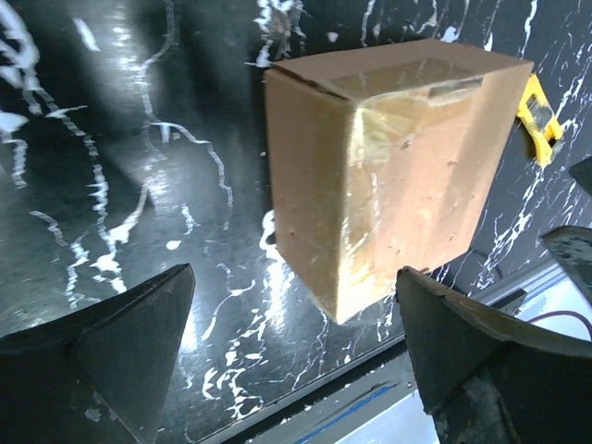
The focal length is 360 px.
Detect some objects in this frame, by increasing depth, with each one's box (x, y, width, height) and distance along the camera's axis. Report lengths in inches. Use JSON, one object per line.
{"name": "brown cardboard box", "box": [265, 40, 267, 283], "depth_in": 5.4}
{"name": "yellow utility knife", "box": [516, 74, 47, 93], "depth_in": 11.0}

